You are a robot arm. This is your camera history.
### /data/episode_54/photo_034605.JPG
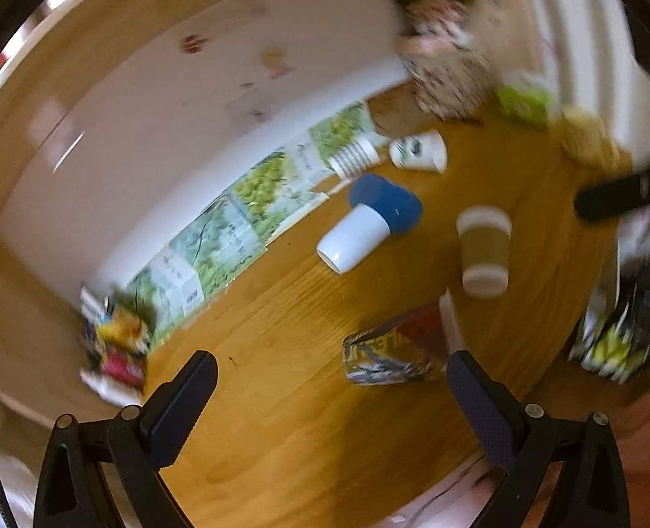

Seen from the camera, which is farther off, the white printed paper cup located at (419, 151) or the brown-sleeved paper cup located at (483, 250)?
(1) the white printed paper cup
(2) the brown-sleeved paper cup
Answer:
1
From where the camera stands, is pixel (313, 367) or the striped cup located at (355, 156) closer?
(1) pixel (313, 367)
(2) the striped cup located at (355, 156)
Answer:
1
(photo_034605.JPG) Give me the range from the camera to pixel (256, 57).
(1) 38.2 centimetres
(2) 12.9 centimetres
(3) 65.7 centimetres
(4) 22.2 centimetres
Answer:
1
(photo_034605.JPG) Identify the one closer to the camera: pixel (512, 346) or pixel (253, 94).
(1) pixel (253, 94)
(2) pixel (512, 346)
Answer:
2
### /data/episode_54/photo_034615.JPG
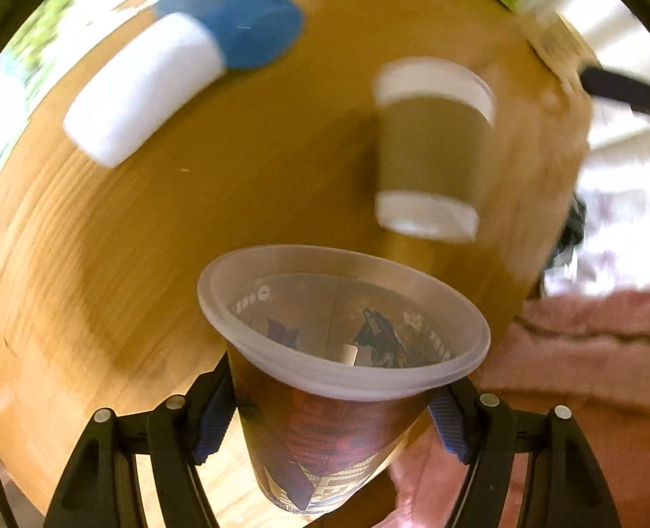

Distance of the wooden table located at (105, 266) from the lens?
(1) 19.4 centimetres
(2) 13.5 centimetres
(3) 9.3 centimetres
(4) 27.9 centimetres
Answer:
2
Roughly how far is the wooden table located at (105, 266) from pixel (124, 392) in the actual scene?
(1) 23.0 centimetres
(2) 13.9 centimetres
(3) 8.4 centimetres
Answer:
3
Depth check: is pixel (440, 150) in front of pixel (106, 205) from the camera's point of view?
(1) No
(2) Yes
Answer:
2
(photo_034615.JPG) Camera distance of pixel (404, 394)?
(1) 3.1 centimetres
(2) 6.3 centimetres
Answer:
2
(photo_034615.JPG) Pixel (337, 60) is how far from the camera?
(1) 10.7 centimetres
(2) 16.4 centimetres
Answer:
2
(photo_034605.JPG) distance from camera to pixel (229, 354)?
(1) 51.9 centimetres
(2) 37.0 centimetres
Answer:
2
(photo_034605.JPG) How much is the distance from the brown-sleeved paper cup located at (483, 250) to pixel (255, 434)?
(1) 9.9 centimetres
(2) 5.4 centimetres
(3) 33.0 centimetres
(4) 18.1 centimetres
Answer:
3
